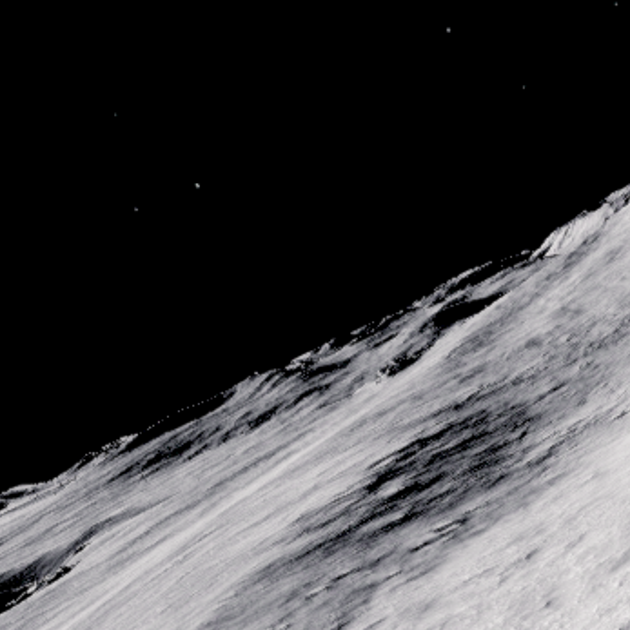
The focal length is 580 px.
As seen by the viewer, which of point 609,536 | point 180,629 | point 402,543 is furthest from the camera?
point 180,629

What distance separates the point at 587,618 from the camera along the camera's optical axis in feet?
20.4

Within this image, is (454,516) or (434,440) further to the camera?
(434,440)

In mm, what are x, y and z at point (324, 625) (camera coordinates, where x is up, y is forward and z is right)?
(-6703, 11810, 196)

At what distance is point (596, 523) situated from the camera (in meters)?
9.54

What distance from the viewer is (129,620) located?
23936 mm

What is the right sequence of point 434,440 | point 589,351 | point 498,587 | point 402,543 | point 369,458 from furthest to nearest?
point 589,351
point 369,458
point 434,440
point 402,543
point 498,587

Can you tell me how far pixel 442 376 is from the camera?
6445 centimetres

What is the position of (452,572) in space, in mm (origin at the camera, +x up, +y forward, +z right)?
(-5409, 11214, 2864)

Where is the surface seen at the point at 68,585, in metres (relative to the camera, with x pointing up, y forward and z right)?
(-31.34, 67.97, -27.65)

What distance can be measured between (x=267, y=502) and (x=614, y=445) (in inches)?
921

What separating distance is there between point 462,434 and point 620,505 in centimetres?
1924

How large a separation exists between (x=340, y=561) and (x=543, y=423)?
12671 mm

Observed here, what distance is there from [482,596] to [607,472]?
5.74m

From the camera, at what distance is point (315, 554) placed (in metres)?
18.1

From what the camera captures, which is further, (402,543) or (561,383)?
(561,383)

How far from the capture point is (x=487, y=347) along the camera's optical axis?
7195 cm

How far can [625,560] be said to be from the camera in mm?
7221

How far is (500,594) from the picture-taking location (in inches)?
345

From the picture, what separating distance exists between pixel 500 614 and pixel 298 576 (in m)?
9.76

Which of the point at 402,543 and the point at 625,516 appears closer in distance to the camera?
the point at 625,516

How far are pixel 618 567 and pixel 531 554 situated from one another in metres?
3.09

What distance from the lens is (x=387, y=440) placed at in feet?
121
